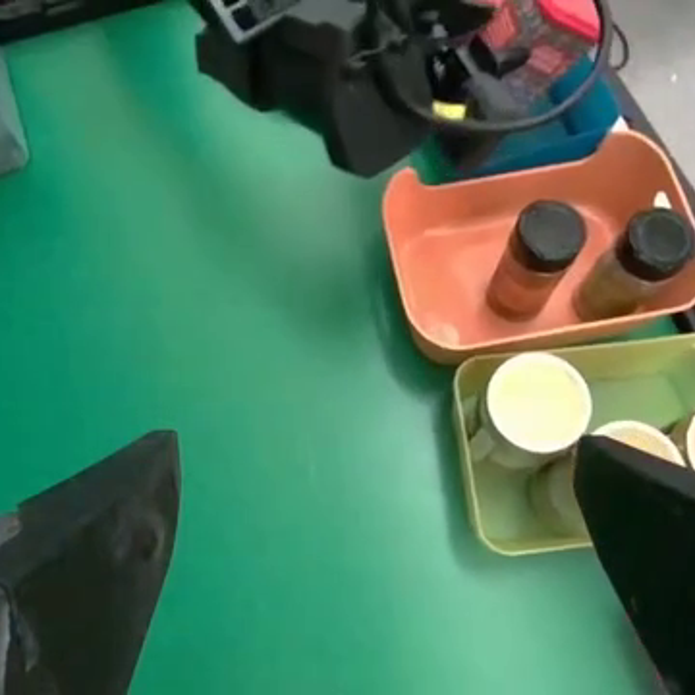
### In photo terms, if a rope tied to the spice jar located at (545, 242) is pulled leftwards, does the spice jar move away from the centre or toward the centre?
Toward the centre.

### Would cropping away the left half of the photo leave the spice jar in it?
Yes.

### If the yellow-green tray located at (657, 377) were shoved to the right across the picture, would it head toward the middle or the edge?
The edge.

